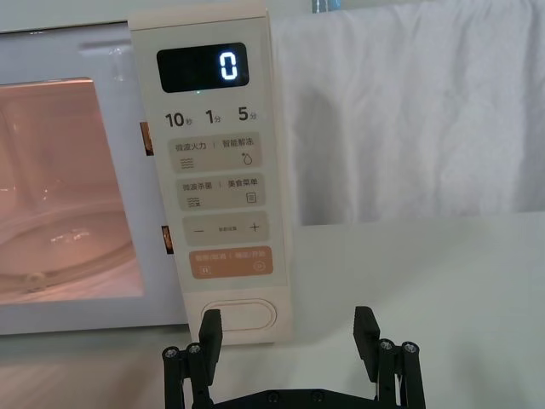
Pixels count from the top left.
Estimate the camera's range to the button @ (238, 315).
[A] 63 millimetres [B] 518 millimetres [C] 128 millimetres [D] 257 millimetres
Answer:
D
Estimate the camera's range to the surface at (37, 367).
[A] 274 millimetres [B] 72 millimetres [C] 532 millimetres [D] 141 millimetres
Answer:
A
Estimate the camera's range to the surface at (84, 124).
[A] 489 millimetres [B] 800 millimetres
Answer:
A
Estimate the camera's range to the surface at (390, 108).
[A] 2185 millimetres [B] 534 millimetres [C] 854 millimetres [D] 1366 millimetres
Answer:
B
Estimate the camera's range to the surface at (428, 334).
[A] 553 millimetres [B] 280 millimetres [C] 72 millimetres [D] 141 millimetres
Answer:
B
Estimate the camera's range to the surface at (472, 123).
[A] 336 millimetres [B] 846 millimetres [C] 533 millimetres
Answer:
C
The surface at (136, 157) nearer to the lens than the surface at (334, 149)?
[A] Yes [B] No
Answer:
A
